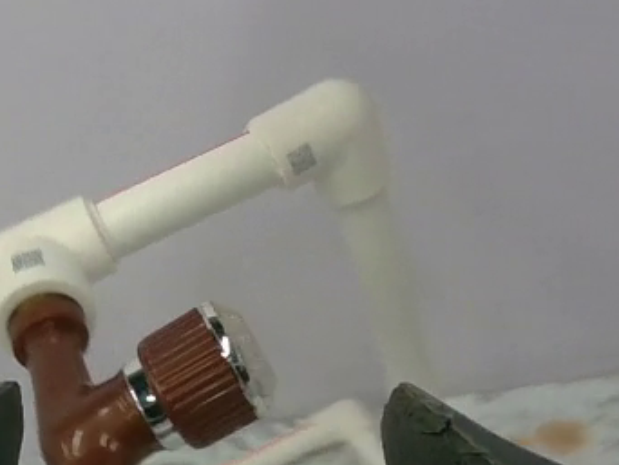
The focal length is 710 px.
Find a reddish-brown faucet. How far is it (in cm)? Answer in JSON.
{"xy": [196, 386], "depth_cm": 19.4}
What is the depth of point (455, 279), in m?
0.598
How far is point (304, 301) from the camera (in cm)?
63.2
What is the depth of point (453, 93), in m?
0.507
